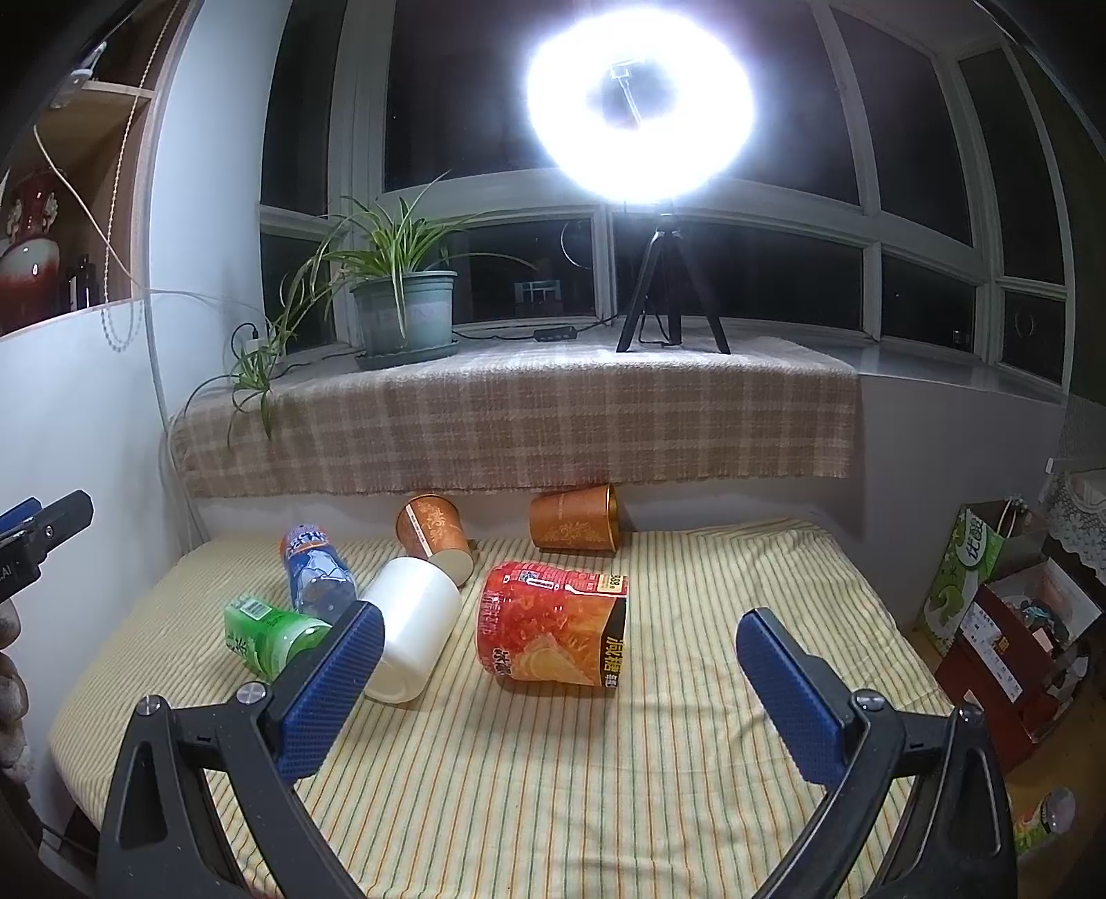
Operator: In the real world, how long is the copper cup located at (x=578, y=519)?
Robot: 9 centimetres
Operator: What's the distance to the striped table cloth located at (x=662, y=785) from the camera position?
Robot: 20 centimetres
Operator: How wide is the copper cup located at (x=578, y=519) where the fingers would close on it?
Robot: 6 centimetres
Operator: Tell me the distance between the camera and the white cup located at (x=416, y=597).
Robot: 29 centimetres
